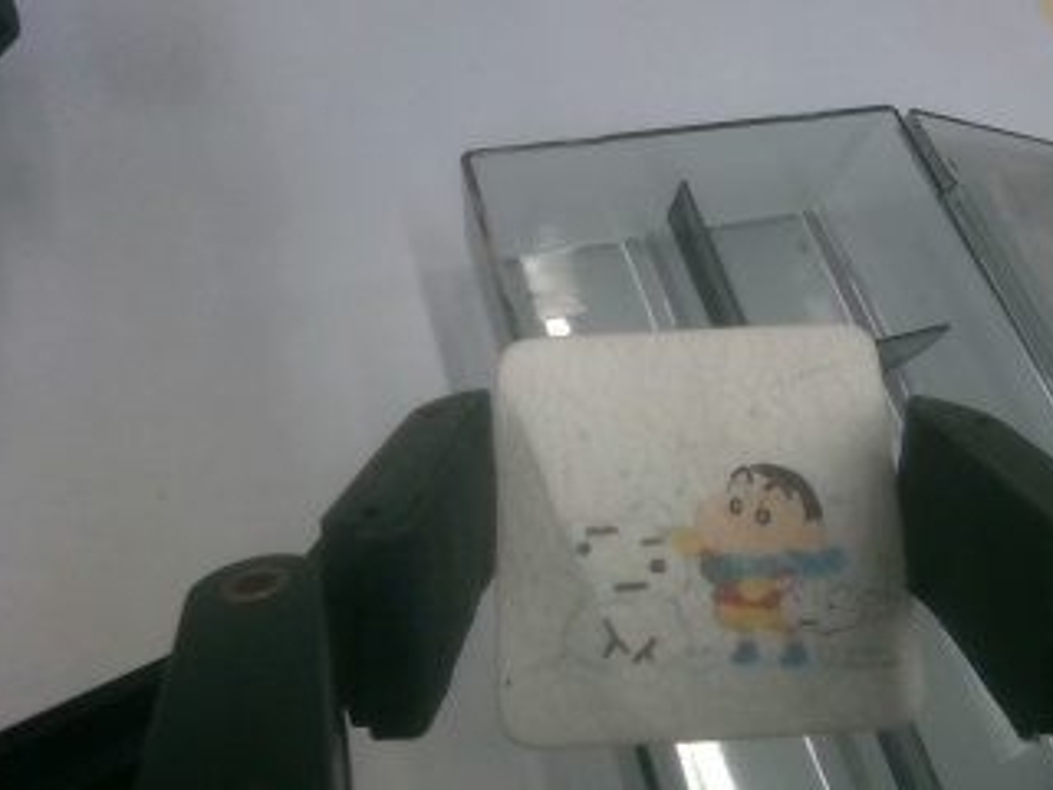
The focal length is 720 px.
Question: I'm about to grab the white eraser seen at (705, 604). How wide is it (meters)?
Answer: I'd estimate 0.049 m.

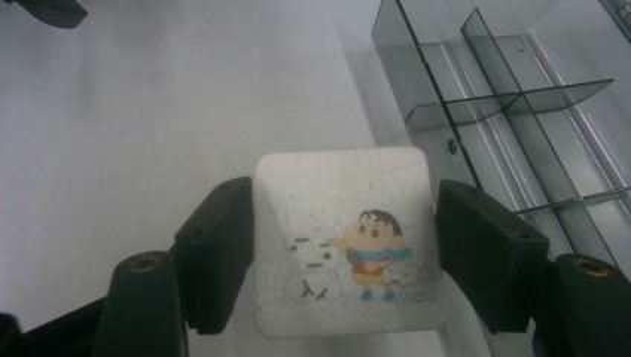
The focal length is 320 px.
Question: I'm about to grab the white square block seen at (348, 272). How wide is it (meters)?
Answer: I'd estimate 0.049 m.

